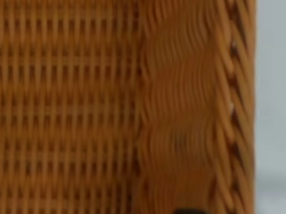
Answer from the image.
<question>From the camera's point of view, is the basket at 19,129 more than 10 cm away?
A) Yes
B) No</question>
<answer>A</answer>
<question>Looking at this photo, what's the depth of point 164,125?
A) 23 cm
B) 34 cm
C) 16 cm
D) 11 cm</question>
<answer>A</answer>
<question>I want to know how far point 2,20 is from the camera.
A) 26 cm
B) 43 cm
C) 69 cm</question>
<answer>A</answer>
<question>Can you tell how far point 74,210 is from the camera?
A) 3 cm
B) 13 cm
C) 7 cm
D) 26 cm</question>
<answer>D</answer>
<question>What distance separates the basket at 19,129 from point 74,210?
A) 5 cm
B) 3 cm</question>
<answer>A</answer>
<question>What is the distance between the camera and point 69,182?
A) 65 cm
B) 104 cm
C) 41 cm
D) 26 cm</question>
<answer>D</answer>
